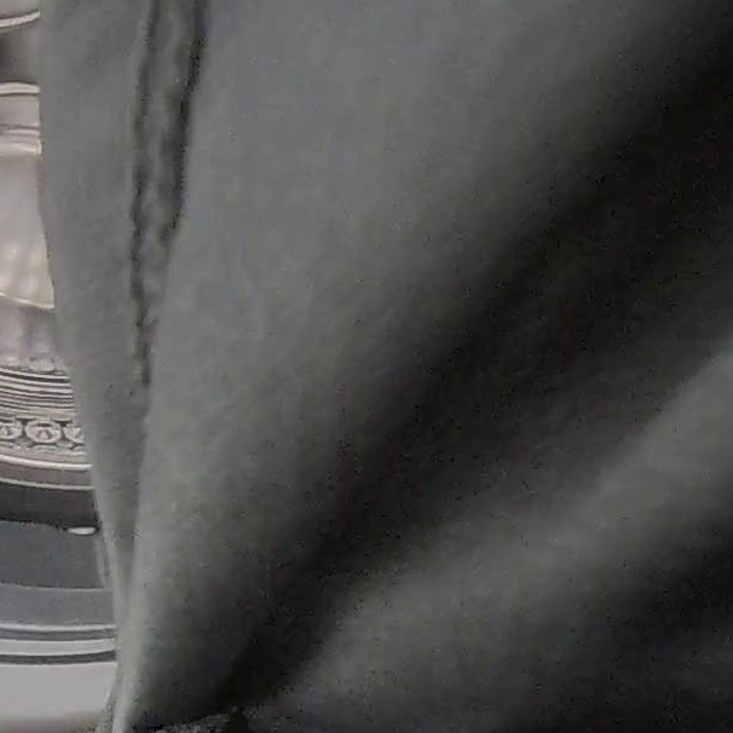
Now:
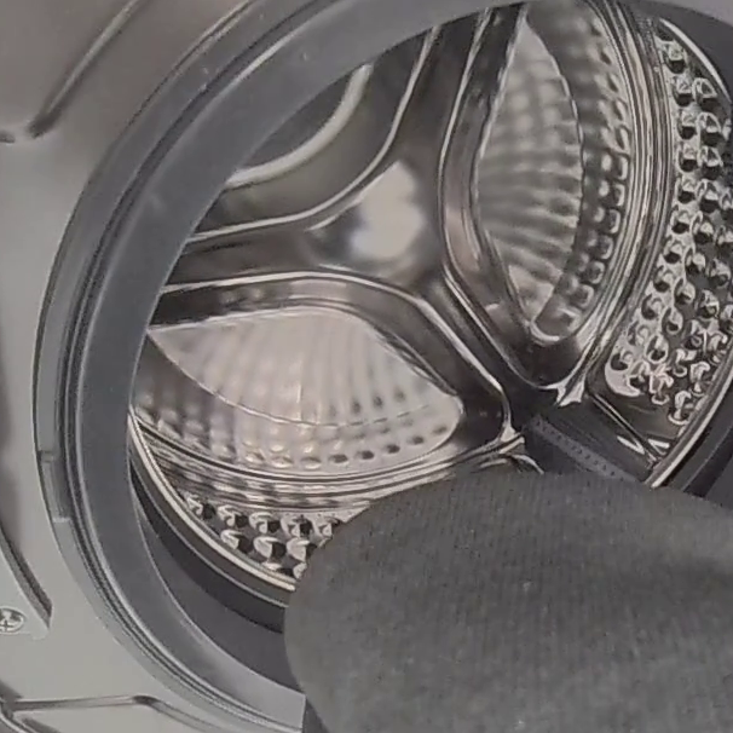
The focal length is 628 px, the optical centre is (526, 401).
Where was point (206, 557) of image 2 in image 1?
out of view
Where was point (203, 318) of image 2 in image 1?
out of view
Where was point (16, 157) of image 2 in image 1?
moved
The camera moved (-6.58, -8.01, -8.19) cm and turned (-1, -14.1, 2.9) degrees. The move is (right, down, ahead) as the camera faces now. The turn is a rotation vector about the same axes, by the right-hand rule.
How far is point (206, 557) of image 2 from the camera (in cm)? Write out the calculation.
Match in image 1: out of view, so can't triangulate
Depth: about 23.3 cm
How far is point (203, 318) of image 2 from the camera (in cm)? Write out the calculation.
Match in image 1: out of view, so can't triangulate
Depth: about 40.7 cm
